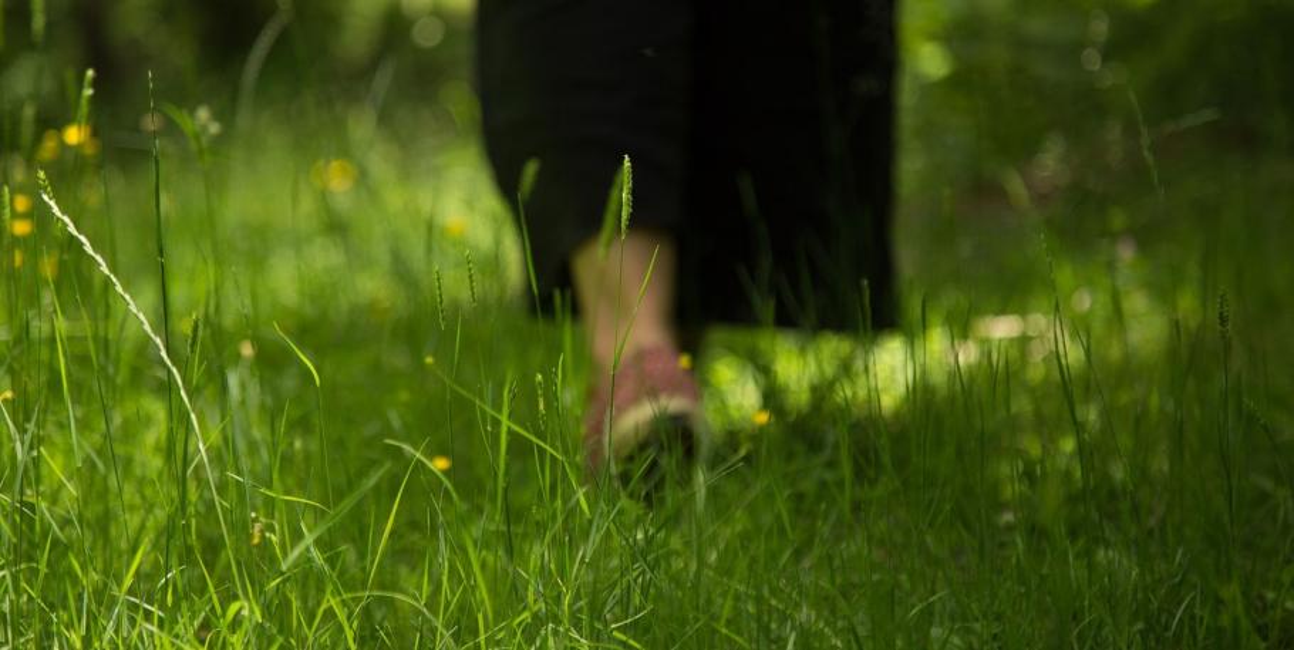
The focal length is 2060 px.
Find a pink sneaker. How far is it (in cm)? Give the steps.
Location: (642, 407)
Edge pixels: (585, 453), (688, 370)
Apparent span = √((688 − 585)² + (453 − 370)²) = 132 px
Physical span ≈ 11.0 cm
Depth = focal length × physical span ÷ apparent span = 2060 × 11.0 ÷ 132 = 171.7 cm
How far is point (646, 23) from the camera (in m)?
1.820
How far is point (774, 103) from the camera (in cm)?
204.9
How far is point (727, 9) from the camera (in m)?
2.007
